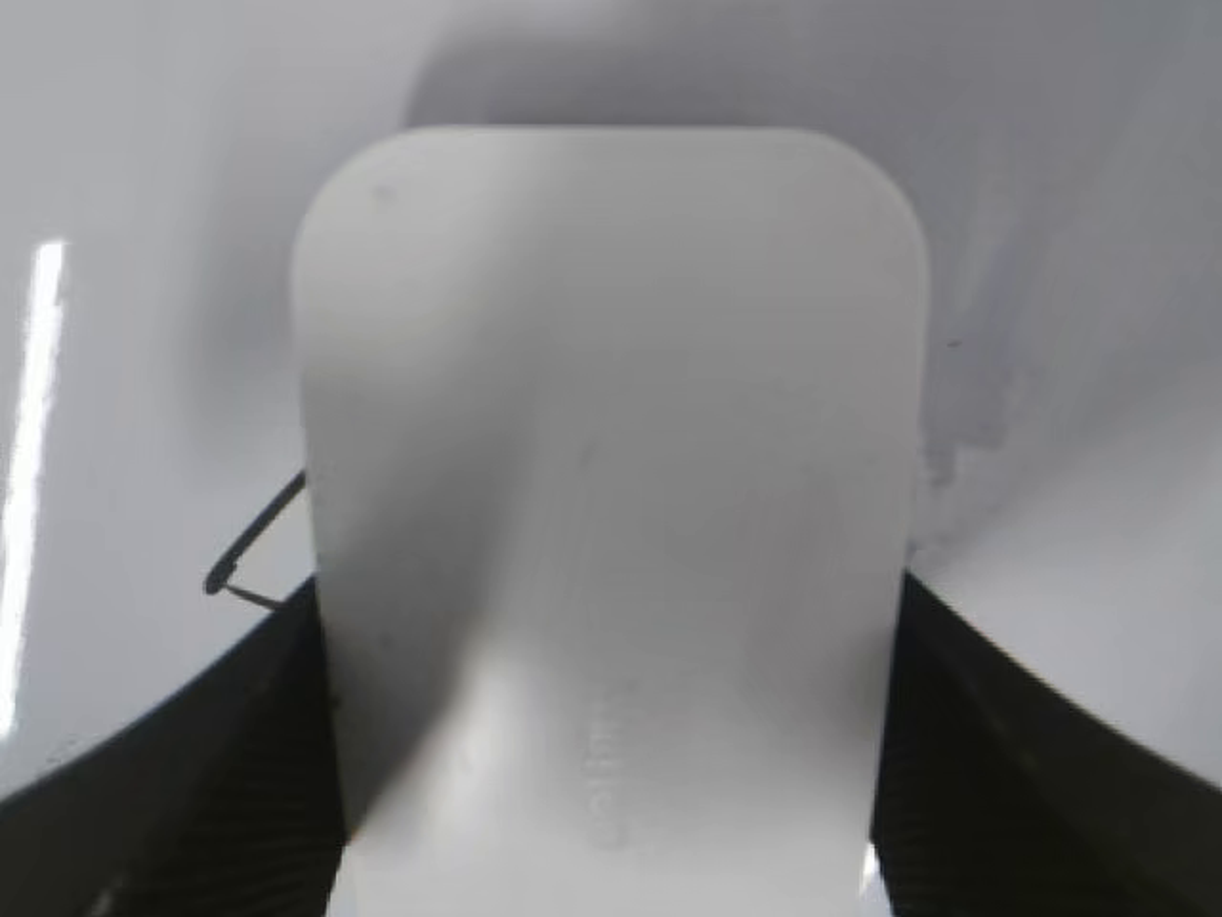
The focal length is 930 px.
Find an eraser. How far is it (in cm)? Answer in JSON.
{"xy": [613, 478], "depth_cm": 9.6}
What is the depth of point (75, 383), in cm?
16.3
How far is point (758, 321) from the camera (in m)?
0.091
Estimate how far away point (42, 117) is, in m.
0.146
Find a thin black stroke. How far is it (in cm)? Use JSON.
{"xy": [245, 543], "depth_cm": 16.9}
